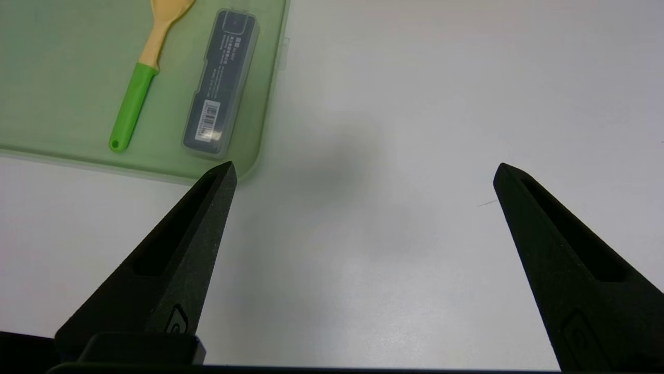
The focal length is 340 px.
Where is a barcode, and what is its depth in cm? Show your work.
Pixel: (210, 105)
Opposite edges: (202, 141), (212, 101)
Size in the image = sqrt((212 - 202)^2 + (141 - 101)^2) = 41 px
Physical size: about 3.4 cm
Depth = focal length * physical size / size in the image = 340 * 3.4 / 41 = 28.2 cm
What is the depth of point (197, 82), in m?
0.292
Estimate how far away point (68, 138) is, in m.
0.285
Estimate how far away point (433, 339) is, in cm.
27.8
